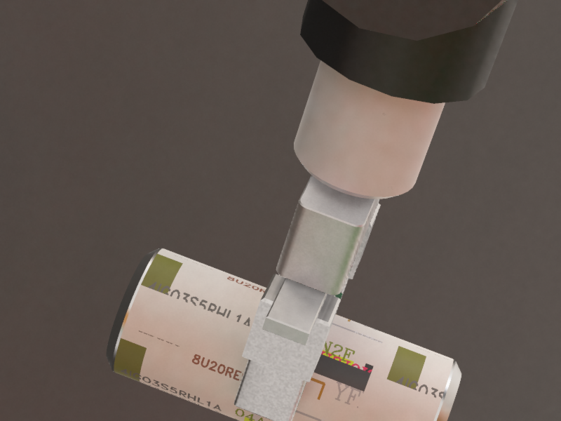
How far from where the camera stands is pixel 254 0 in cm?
82.6

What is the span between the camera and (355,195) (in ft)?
2.061

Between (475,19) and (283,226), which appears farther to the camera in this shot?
(283,226)

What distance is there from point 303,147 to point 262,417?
0.114m

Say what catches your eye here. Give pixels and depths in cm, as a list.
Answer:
- can (207, 332): 67.2 cm

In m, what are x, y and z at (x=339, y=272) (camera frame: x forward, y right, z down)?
(0.623, 0.021, 0.022)

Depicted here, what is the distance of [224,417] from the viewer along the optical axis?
91.5cm

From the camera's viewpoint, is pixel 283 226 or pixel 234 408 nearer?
pixel 234 408

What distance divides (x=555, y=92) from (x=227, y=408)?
0.496 metres

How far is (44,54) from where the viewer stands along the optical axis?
72.1cm

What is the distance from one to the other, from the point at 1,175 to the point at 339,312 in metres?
0.304

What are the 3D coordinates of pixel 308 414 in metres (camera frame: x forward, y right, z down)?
(0.671, 0.011, 0.078)

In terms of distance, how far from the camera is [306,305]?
24.37 inches

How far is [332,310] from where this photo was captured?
63.2 centimetres

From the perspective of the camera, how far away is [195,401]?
68.9 cm

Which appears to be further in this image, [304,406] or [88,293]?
[88,293]

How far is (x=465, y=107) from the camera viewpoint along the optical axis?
3.356ft

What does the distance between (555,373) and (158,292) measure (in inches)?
24.71
